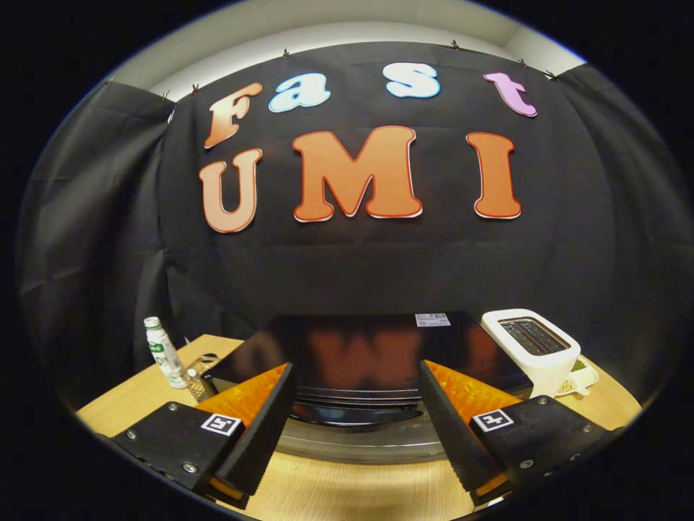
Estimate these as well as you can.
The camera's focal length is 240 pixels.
Prompt: which of point (485, 259) and point (209, 256) does the camera see from farther away
Response: Point (209, 256)

Prompt: From the camera, how far is point (543, 252)?
Response: 502 millimetres

Prompt: What's the camera's distance to point (371, 333)?
Response: 276 millimetres

